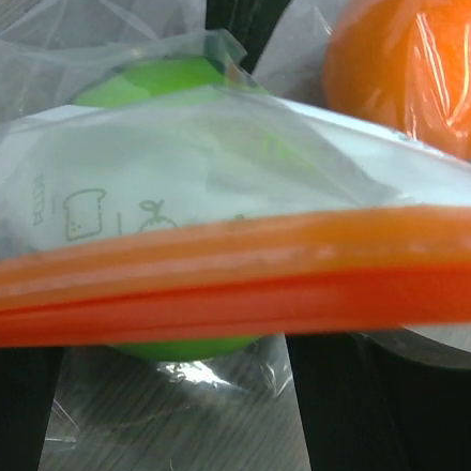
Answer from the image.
**Question:** How far laterally do the gripper fingers have to travel to be aligned with the orange fruit at (425, 55) (centimetres)? Tell me briefly.
**Answer:** 7.9 cm to the right.

**Question:** Tell me how far into the scene the orange fruit at (425, 55) sits, measured from the camera. I need it in centimetres. Answer in a sentence.
**Answer:** The depth is 13.1 cm.

